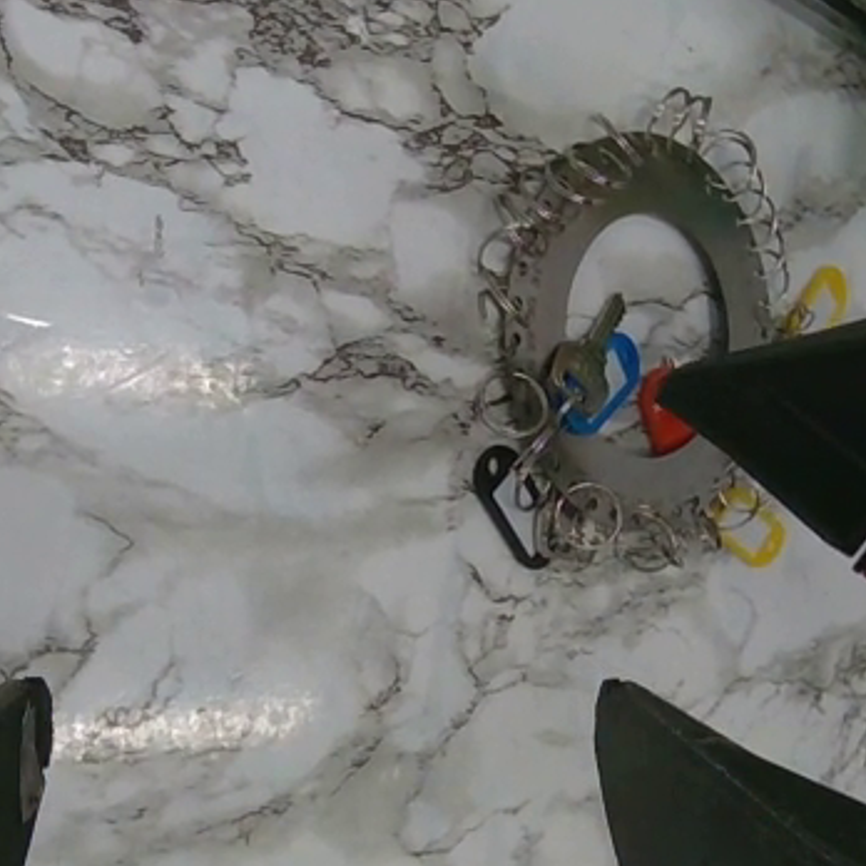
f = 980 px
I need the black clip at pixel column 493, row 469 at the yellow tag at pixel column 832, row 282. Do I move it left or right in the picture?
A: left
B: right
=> B
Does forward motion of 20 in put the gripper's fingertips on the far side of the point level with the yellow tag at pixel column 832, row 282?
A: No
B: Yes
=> B
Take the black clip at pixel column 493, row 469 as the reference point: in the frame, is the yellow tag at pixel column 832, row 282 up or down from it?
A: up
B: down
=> A
